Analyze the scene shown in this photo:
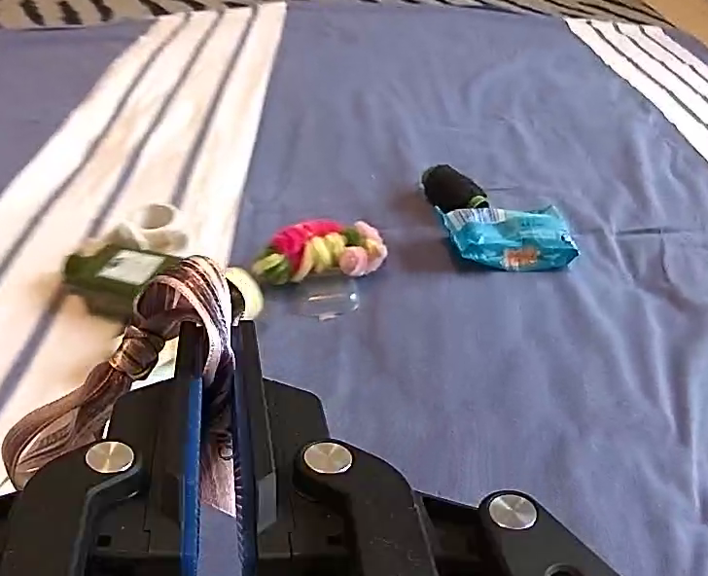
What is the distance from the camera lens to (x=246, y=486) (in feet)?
0.270

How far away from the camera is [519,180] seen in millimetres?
470

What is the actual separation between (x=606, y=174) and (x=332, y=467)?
1.569 feet

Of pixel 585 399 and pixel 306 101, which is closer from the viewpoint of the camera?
pixel 585 399

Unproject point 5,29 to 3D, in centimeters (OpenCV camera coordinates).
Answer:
(-58.6, -43.8, 82.9)

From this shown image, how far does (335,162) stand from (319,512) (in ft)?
1.345

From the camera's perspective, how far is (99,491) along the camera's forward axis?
0.235ft

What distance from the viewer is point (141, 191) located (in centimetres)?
43.3

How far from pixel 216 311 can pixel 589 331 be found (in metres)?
0.275

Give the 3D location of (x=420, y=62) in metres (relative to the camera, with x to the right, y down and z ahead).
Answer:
(0.085, -0.254, 0.659)

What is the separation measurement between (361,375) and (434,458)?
0.201ft

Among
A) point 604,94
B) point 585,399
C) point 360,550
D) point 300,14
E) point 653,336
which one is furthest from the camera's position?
point 300,14

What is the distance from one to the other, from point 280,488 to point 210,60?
0.670 meters

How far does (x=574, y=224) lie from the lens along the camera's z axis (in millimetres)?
425

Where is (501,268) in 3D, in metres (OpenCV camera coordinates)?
(0.092, -0.010, 0.368)

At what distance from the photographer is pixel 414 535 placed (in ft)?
0.235

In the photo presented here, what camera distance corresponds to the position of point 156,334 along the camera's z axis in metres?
0.121

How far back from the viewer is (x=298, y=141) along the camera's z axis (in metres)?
0.495

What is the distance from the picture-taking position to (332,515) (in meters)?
0.081

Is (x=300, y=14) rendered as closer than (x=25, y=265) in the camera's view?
No

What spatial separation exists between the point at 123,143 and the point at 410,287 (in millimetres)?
306

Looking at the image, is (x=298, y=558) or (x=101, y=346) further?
(x=101, y=346)

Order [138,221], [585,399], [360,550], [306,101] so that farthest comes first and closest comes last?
[306,101] > [138,221] > [585,399] > [360,550]
